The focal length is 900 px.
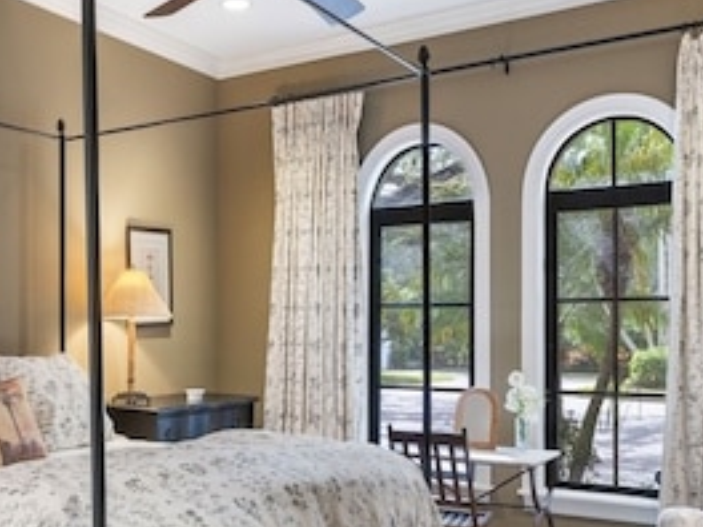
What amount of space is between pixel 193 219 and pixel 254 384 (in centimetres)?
112

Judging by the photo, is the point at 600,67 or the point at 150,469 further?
the point at 600,67

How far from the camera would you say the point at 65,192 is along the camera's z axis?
14.7 ft

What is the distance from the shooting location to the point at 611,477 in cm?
485

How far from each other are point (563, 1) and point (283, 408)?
2.65 m

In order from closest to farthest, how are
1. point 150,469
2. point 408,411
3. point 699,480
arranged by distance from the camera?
1. point 150,469
2. point 699,480
3. point 408,411

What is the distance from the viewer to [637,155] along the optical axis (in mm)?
4872

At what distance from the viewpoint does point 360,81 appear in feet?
18.0

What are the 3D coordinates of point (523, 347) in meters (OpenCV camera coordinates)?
(0.87, 0.46, 4.96)

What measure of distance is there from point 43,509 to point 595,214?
143 inches

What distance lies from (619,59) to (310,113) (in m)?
1.67

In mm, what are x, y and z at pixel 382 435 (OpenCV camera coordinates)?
(164, 1044, 5440)

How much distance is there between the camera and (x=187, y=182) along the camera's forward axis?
5589 mm

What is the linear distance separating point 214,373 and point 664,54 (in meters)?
3.06

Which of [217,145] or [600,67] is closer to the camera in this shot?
[600,67]

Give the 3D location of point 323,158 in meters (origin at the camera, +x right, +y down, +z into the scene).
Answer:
(-0.19, -0.61, 5.41)

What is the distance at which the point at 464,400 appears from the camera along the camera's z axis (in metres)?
4.86

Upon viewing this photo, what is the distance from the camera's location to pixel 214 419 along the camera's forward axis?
477cm

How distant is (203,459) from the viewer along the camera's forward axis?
8.96ft

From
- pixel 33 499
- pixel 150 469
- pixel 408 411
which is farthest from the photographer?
pixel 408 411

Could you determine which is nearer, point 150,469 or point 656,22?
point 150,469

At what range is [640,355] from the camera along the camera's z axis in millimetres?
4831

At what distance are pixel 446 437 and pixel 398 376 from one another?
1.38m
